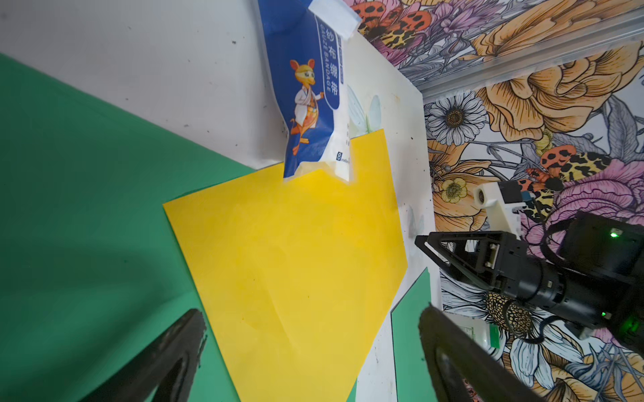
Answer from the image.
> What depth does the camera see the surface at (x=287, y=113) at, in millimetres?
The camera is 141 millimetres from the surface at (x=287, y=113).
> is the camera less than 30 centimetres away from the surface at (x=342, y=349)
yes
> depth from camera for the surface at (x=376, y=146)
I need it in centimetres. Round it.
I'd say 30 centimetres.
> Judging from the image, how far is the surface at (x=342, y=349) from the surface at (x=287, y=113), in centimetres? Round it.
About 20 centimetres, straight-line.
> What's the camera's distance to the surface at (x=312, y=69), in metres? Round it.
0.14 metres.
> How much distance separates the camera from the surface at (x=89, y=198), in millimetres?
About 85 millimetres from the camera.
